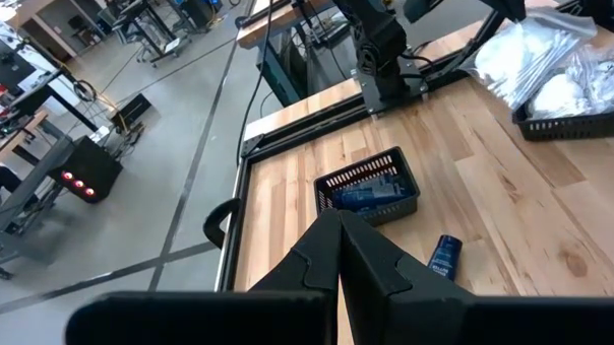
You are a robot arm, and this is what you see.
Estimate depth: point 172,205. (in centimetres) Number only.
264.5
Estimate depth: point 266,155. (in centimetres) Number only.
79.4
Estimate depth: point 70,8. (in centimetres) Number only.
547.8
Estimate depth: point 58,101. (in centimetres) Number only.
388.0
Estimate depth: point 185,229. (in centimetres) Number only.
233.6
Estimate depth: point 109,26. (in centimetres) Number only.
583.9
